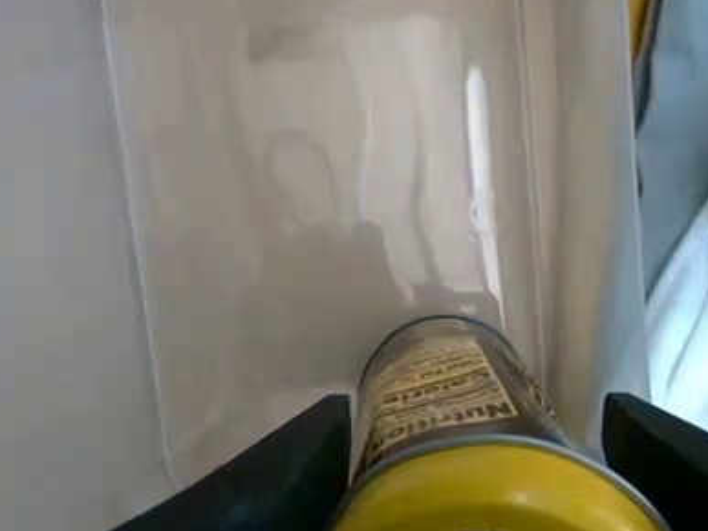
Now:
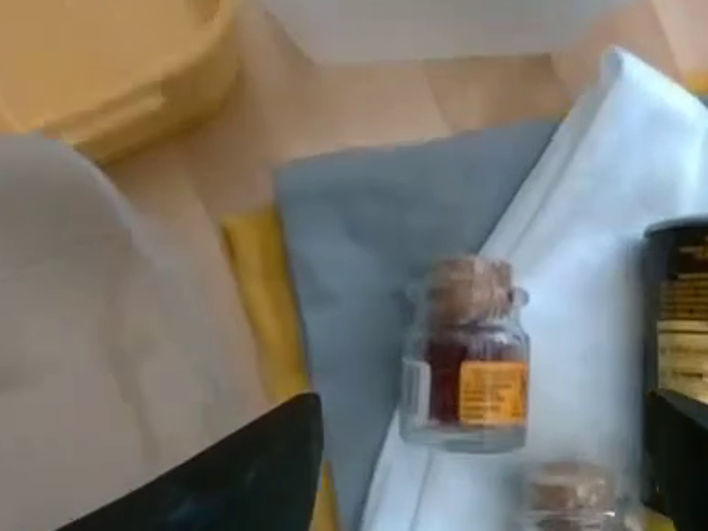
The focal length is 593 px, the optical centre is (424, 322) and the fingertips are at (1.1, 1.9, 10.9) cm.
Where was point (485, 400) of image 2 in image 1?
out of view
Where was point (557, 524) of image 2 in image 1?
out of view
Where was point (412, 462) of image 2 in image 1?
[707, 267]
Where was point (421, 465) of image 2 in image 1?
out of view
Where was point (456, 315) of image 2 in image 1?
out of view
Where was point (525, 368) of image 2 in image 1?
out of view
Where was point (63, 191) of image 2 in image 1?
out of view
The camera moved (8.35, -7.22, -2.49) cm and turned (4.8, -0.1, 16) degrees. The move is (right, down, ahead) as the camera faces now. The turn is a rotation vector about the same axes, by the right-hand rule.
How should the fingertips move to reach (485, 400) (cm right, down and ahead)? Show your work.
Match in image 1: out of view, so can't triangulate
Estimated depth: about 17.5 cm
Right of the camera = (x - centre x) * depth / focal length = (485 - 424) * 17.5 / 593 = 1.8 cm
Down from the camera = (y - centre y) * depth / focal length = (400 - 322) * 17.5 / 593 = 2.3 cm
From the fingertips = (right, down, depth) - fingertips = (1.8, 2.3, 17.5) - (1.1, 1.9, 10.9) = (0.7, 0.4, 6.6) cm
Between the fingers? no
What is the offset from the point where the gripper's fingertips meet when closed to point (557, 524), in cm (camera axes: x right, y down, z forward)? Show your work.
Match in image 1: out of view, so can't triangulate
Estimated depth: about 18.6 cm
Right of the camera = (x - centre x) * depth / focal length = (557 - 424) * 18.6 / 593 = 4.2 cm
Down from the camera = (y - centre y) * depth / focal length = (524 - 322) * 18.6 / 593 = 6.3 cm
From the fingertips = (right, down, depth) - fingertips = (4.2, 6.3, 18.6) - (1.1, 1.9, 10.9) = (3.1, 4.4, 7.7) cm
Between the fingers? no
